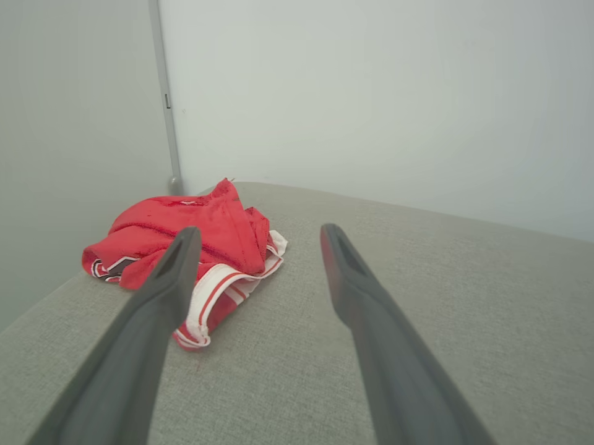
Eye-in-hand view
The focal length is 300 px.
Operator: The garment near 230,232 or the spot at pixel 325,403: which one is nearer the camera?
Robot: spot at pixel 325,403
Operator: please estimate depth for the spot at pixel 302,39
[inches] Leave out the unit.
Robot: 24.1
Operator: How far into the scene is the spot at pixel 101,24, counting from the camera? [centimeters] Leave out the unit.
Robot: 56.1
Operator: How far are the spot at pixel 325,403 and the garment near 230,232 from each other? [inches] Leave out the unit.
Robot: 7.0
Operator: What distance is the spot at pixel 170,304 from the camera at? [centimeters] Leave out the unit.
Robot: 7.7
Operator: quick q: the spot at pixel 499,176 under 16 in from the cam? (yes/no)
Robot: No
